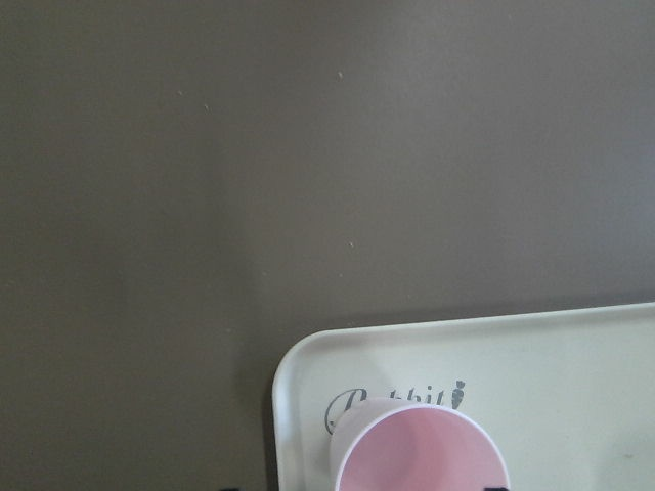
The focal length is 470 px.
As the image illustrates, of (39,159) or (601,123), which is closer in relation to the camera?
(39,159)

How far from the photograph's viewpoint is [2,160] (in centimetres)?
27.2

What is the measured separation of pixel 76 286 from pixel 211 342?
3.22 inches

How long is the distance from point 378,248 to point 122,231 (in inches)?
5.98

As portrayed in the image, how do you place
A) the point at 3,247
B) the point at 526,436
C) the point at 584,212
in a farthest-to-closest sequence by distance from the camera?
the point at 584,212, the point at 526,436, the point at 3,247

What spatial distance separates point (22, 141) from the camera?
0.28 m

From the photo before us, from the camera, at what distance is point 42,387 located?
259mm

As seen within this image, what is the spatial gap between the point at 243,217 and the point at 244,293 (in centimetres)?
4.5

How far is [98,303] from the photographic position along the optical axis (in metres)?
0.27

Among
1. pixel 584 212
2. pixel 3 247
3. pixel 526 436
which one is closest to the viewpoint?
pixel 3 247

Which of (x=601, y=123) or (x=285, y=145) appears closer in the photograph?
(x=285, y=145)

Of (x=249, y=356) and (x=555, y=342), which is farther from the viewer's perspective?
(x=555, y=342)

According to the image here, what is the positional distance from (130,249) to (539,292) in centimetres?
25.4

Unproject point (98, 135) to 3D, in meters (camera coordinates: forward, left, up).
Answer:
(0.281, 0.135, 0.066)

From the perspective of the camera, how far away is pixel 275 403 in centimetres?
26.4

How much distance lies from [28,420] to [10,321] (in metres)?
0.06

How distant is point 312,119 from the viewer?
300 mm

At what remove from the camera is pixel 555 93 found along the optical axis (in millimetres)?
326

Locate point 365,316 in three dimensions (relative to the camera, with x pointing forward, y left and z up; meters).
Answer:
(0.288, -0.023, -0.042)

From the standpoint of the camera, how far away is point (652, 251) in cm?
32.0

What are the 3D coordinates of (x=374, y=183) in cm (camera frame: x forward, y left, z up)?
(30.0, -2.9, 4.0)

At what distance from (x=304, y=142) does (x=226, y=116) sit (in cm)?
5.0

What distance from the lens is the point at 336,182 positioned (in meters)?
0.30
